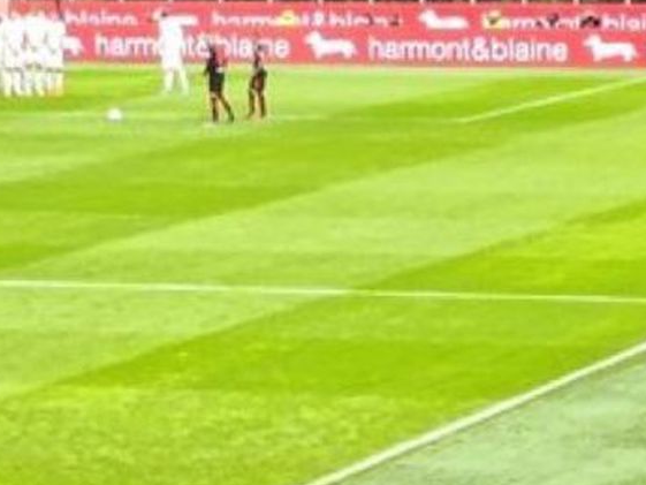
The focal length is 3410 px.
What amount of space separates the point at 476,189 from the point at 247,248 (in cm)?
826

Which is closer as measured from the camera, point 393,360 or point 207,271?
point 393,360

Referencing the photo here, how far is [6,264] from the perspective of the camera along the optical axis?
48.0 meters

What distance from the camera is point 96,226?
52.3 meters

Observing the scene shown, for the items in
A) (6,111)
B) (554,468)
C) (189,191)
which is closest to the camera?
(554,468)

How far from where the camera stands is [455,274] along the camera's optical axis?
46.8 meters

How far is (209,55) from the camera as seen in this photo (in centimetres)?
6771

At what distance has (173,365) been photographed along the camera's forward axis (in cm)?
3959

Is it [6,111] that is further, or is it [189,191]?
[6,111]

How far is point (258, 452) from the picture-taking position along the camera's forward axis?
113ft

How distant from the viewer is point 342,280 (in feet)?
152

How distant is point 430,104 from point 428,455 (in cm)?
3924

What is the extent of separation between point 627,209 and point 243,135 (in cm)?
1334

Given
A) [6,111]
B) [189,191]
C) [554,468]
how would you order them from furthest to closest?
[6,111] > [189,191] > [554,468]

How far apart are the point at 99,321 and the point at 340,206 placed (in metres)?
12.4

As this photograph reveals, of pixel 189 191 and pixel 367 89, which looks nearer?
pixel 189 191

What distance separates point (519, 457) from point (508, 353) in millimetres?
6473

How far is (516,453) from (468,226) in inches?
701

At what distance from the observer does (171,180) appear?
58.3m

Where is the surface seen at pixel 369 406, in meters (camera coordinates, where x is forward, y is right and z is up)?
(36.93, 0.50, -1.77)

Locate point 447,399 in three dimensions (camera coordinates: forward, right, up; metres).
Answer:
(37.39, 1.36, -1.71)

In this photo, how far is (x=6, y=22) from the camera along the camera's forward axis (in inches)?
3084

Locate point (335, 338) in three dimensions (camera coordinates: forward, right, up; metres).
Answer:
(41.42, 0.15, -1.16)
